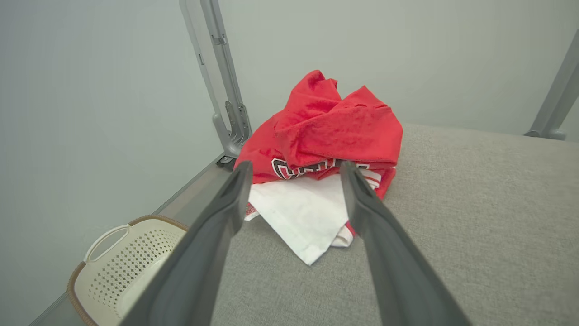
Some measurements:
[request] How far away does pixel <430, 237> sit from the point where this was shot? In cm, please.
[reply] 22.2 cm
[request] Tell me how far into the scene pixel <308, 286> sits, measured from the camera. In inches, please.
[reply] 8.0 in
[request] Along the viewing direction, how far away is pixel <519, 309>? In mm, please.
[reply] 160 mm
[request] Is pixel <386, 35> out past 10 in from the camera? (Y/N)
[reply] Y
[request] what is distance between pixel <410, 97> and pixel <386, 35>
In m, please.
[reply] 0.175 m
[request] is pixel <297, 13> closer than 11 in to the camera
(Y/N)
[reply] N
